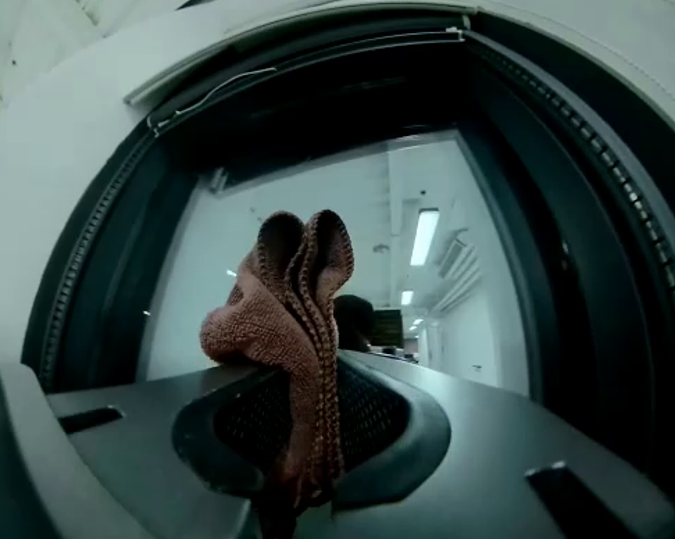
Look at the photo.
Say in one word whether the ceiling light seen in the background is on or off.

on

What's the distance from my viewpoint to the spot at (329, 160)? A rough figure will do.

47 centimetres

Of the cloth at (290, 316) and the spot at (200, 260), which one is farther from the camera?

the spot at (200, 260)

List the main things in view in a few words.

gripper fingers, reddish-brown cloth, dark frame, ceiling lights

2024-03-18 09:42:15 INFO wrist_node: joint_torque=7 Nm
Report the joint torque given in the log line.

7 Nm

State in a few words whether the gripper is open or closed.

closed on the fabric

